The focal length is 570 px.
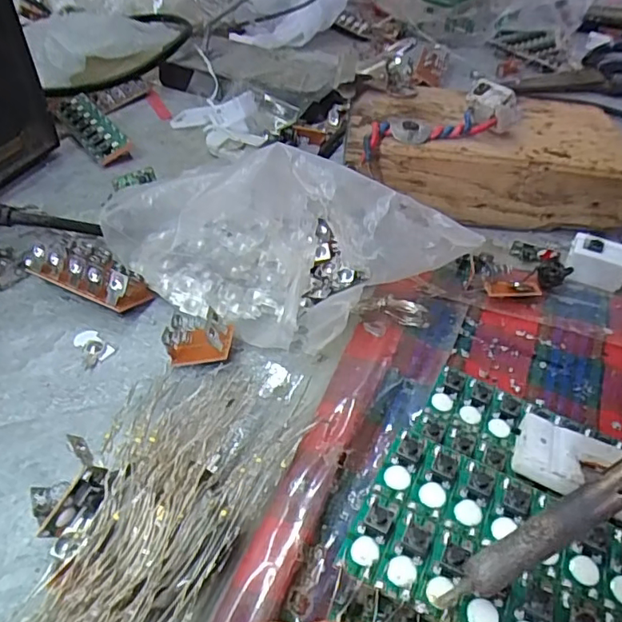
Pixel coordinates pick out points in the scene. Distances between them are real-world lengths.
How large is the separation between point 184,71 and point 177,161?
9.7 cm

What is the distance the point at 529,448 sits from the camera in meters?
0.16

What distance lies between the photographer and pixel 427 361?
0.22m

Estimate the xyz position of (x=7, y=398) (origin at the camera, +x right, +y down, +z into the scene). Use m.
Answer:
(-0.103, 0.030, 0.194)

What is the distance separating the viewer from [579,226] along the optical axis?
29.1cm

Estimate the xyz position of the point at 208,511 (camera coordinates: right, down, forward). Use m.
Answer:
(-0.028, 0.055, 0.158)

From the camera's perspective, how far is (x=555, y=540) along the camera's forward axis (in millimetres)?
118

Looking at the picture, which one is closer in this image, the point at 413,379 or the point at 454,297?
the point at 413,379

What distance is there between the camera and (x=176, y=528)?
0.15m

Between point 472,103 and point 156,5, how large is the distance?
0.30 metres

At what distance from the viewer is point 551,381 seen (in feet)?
0.71

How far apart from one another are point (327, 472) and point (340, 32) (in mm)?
430

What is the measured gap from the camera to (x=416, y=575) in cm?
13.0

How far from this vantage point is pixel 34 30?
0.34 m

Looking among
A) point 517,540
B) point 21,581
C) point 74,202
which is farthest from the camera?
point 74,202

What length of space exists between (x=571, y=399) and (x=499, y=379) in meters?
0.03

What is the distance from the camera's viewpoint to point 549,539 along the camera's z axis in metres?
0.12

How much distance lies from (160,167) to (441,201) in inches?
6.04

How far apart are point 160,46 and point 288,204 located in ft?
0.69

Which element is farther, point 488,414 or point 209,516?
point 488,414

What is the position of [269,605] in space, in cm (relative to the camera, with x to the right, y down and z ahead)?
(-1.1, 7.5, 14.6)

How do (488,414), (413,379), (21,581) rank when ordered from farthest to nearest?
(413,379), (488,414), (21,581)

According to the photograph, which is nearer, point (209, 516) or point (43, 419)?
point (209, 516)
